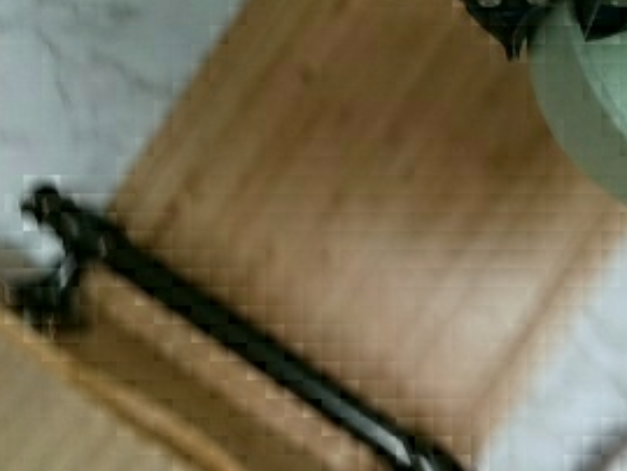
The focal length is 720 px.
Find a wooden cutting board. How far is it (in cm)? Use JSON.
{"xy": [355, 187], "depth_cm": 46.2}
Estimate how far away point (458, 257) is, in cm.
45.6
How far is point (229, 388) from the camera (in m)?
0.457
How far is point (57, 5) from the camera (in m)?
0.504
